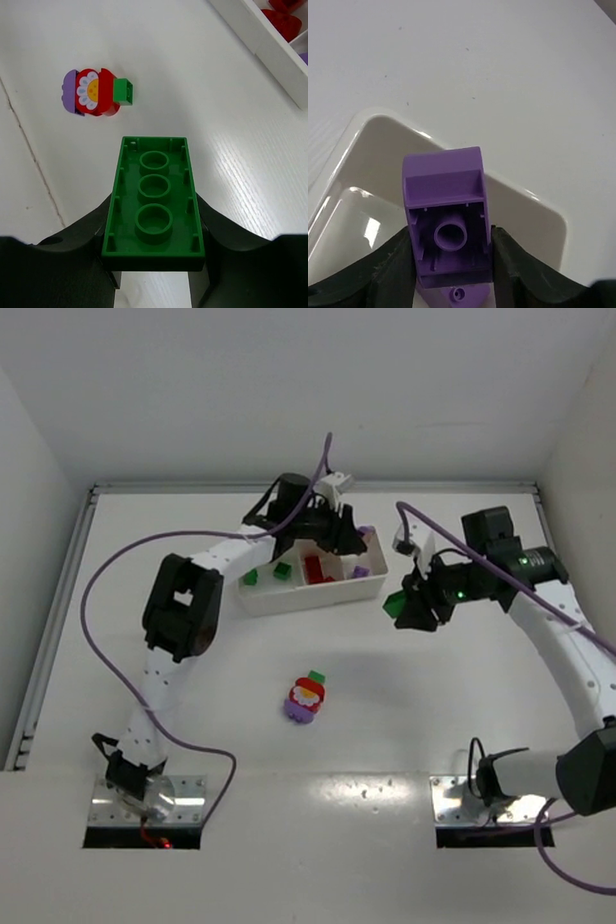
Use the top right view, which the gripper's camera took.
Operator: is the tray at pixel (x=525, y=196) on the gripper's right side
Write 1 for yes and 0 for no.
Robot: 1
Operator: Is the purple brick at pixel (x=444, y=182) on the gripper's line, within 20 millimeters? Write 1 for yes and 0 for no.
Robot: 0
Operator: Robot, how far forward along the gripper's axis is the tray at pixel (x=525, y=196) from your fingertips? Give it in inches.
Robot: 1.4 inches.
